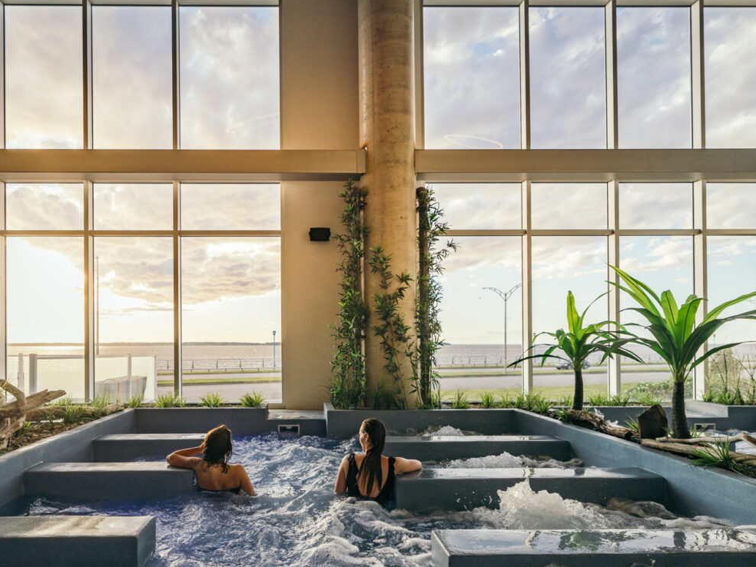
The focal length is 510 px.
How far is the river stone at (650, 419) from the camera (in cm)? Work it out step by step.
Edge pixels: (654, 404), (654, 439)
True size ≈ 27.0 cm
Size in the image = 439 − 404 = 35 px
Depth = focal length × true size / size in the image = 510 × 27.0 / 35 = 393.4 cm
